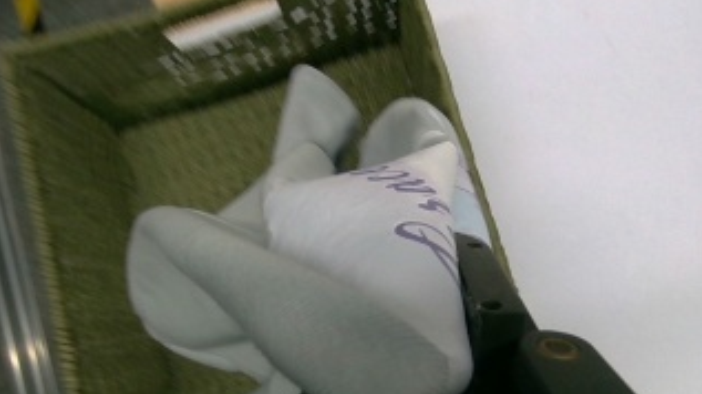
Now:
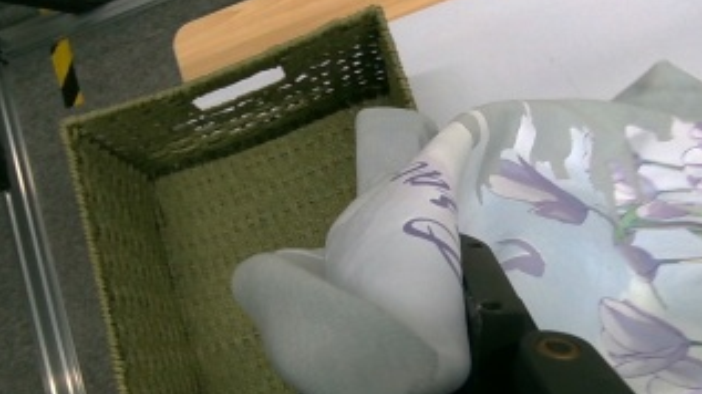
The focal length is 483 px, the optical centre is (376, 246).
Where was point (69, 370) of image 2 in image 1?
[33, 341]
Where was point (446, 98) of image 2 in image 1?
[465, 53]
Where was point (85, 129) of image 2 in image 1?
[32, 61]
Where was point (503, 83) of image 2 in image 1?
[531, 38]
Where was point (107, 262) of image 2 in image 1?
[56, 225]
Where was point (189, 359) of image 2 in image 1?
[157, 343]
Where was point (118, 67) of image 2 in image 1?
[90, 15]
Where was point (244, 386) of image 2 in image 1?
[221, 375]
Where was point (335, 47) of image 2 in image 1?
out of view
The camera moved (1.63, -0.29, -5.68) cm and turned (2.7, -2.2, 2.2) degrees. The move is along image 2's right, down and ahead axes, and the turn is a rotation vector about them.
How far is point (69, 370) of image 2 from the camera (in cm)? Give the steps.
In image 1: (33, 341)
Lens distortion: small
With the camera's turn undone = (33, 341) rotated by (-2.7, 2.2, -2.2) degrees = (61, 375)
Disparity in x = 61 - 69 = -8 px, too small to triangulate
Depth ~ 113.9 cm
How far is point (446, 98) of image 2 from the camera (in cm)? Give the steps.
In image 1: (465, 53)
Lens distortion: small
With the camera's turn undone = (465, 53) rotated by (-2.7, 2.2, -2.2) degrees = (476, 74)
Disparity in x = 476 - 446 = 30 px
Pixels from centre = 476 - 376 = 100 px
Depth = (focal length * move right - pixels from centre * move ahead) / disparity = (483 * 1.63 - 100 * (-5.68)) / 30 = (787.29 - (-568)) / 30 = 1355.29 / 30 = 45.2 cm
